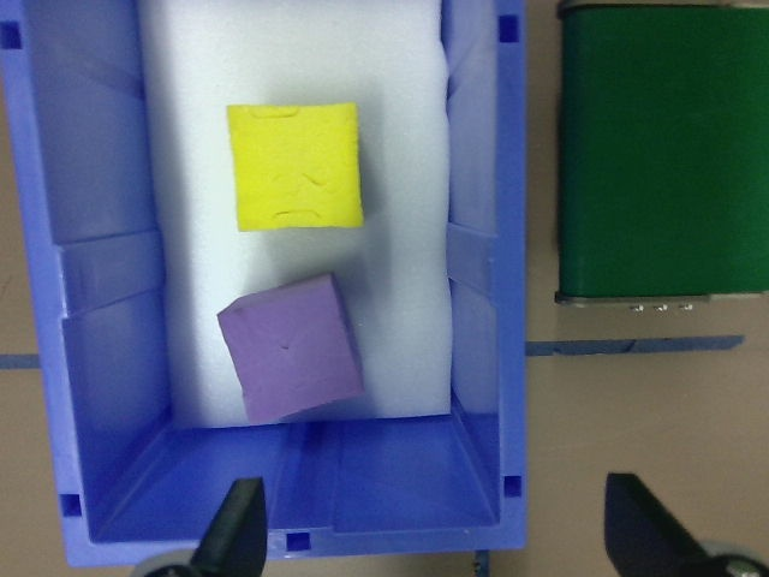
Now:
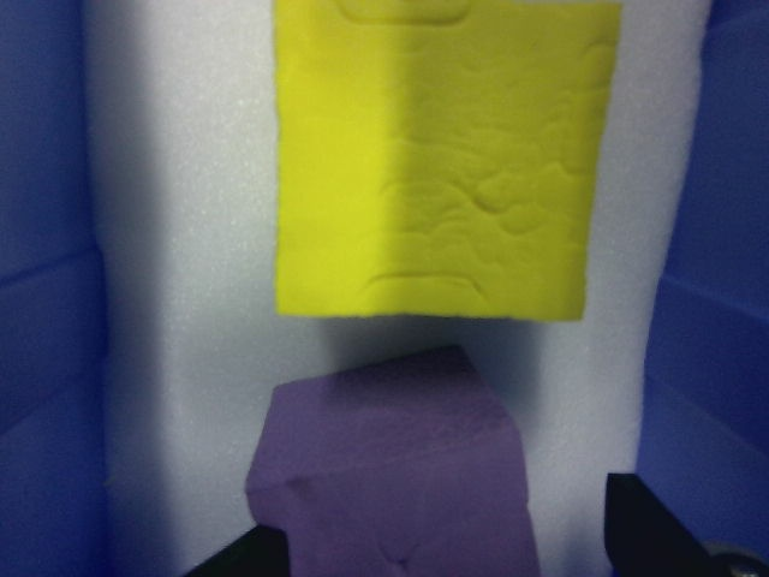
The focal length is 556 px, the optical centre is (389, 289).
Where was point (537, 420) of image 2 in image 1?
[390, 304]
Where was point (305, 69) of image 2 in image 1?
[242, 137]
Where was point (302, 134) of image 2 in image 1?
[243, 160]
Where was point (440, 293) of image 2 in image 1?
[302, 218]
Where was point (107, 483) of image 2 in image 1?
[166, 354]
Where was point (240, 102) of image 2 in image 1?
[222, 153]
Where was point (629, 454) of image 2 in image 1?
[443, 321]
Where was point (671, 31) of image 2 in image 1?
[427, 101]
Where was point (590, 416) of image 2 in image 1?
[418, 300]
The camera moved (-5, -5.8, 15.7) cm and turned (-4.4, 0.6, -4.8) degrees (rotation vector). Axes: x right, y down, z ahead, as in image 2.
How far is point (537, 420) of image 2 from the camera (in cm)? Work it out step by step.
Same point in image 1: (390, 304)
Lens distortion: small
Corrected for the turn = (390, 304) rotated by (4.4, -0.6, 4.8) degrees = (385, 261)
Disparity in y = 261 - 420 = -159 px
Pixels from centre = 261 - 289 = -28 px
Depth = (focal length * move down - pixels from centre * move ahead) / disparity = (556 * (-5.8) - (-28) * 15.7) / (-159) = (-3224.8 - (-439.6)) / (-159) = -2785.2 / (-159) = 17.5 cm
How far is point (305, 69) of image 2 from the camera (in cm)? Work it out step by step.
Same point in image 1: (242, 137)
Lens distortion: small
Corrected for the turn = (242, 137) rotated by (4.4, -0.6, 4.8) degrees = (247, 77)
Disparity in x = 247 - 305 = -58 px
Pixels from centre = 247 - 389 = -142 px
Depth = (focal length * move right - pixels from centre * move ahead) / disparity = (556 * (-5) - (-142) * 15.7) / (-58) = (-2780 - (-2229.4)) / (-58) = -550.6 / (-58) = 9.5 cm
